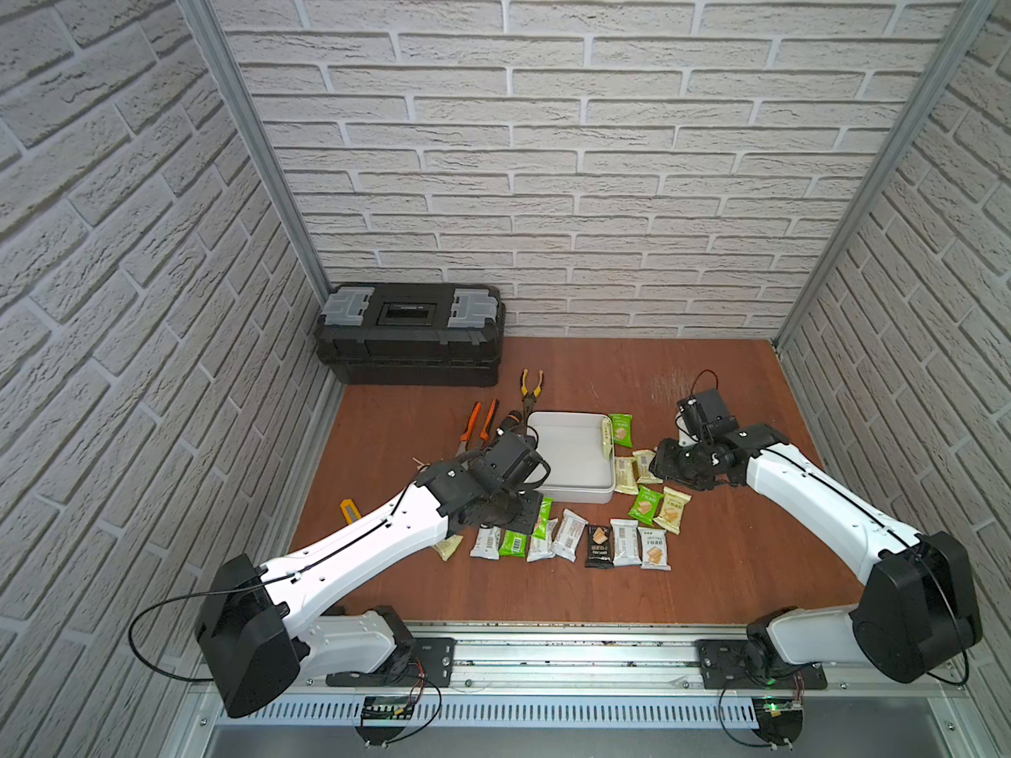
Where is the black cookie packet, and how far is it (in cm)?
(599, 539), 87.3 cm
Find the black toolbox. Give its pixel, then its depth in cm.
(424, 335), 100.3 cm
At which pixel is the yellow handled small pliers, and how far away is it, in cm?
(528, 402), 109.4 cm
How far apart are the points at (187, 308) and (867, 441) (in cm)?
126.1
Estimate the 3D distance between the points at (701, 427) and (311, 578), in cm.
52.8
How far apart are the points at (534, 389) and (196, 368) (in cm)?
66.0
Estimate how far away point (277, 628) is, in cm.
39.2
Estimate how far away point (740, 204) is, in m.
0.974
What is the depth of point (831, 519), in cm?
49.0
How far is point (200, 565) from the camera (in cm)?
74.5
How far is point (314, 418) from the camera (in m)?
1.117
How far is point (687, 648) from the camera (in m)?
0.792
